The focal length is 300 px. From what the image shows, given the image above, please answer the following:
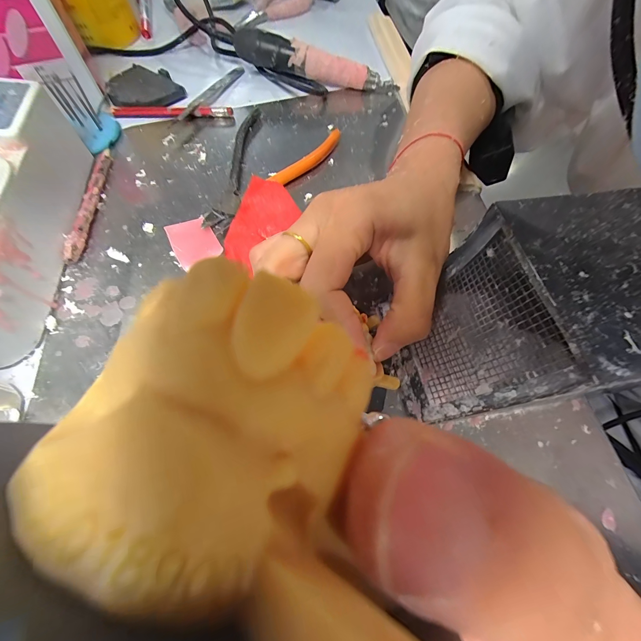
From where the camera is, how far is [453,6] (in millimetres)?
228

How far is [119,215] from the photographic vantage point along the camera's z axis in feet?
0.759

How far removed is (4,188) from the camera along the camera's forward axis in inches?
6.69

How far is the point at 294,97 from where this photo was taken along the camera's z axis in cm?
31.1

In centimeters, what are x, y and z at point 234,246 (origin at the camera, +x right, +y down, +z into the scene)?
(-6.1, -5.2, 21.0)

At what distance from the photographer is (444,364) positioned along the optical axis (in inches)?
6.64

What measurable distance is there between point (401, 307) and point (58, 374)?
0.202 metres

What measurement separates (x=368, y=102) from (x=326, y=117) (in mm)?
60

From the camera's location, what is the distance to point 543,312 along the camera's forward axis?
0.124m

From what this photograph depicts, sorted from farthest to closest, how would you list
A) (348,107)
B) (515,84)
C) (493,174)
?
(348,107) > (493,174) > (515,84)

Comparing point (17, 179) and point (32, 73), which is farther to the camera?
point (32, 73)

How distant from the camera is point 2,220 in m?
0.166

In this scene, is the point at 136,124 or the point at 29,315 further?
the point at 136,124

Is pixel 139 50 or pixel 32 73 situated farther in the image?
pixel 139 50

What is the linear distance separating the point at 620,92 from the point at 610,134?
0.201 meters

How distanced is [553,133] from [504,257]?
0.320 metres

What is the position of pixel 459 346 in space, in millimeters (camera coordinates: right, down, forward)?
(76, 14, 162)

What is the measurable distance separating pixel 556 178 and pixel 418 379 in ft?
1.207

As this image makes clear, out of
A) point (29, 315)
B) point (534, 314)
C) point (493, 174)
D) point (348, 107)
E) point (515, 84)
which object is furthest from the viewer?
point (348, 107)

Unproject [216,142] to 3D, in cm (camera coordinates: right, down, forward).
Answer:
(-9.4, -16.2, 27.0)

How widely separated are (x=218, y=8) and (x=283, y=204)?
0.359 m

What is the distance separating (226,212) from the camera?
0.226 m

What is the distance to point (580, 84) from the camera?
0.243 meters
